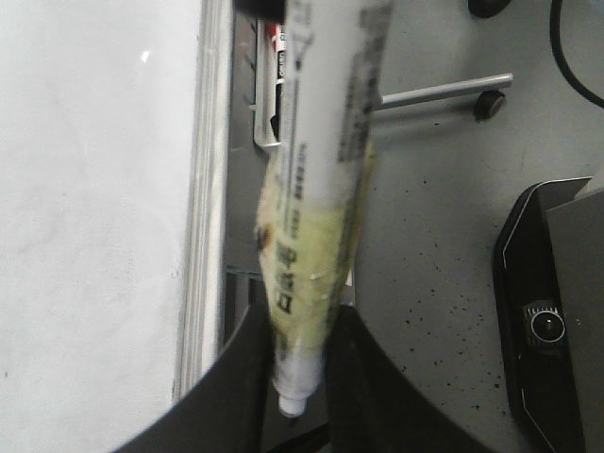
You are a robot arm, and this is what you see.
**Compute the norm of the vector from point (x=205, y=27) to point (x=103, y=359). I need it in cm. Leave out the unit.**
18

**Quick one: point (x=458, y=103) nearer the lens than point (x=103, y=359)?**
Nope

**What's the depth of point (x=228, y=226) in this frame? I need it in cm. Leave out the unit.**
23

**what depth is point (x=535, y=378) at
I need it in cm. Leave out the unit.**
86

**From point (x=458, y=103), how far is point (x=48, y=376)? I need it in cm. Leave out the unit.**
100

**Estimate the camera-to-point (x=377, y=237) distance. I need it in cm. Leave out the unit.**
101

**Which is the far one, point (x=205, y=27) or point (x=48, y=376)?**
point (x=205, y=27)

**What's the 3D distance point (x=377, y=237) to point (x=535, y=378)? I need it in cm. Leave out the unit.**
39

